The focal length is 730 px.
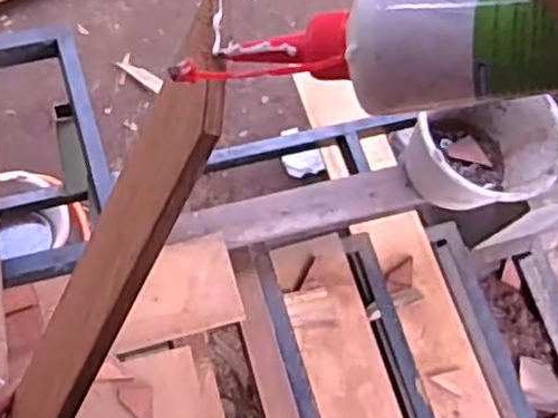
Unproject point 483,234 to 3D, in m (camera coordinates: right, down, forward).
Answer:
(0.520, 0.066, 2.056)

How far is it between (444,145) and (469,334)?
59.8cm

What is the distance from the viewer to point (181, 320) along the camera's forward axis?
142.1cm

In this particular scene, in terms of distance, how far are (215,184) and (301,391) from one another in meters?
0.871

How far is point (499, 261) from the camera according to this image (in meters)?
2.298

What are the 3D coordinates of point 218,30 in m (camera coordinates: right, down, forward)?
(-0.032, -0.090, 0.365)

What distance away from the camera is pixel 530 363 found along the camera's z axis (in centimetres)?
226.2

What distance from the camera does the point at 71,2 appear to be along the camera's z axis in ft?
7.947

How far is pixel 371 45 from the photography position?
0.308 meters

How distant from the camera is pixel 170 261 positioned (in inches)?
57.96

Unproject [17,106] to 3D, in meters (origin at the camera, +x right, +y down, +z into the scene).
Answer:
(-0.847, -0.332, 2.241)

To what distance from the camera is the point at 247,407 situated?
2.099 m

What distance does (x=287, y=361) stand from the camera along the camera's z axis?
1.574 meters

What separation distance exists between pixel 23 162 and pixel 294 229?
113.4 centimetres

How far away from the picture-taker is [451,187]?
1552 mm
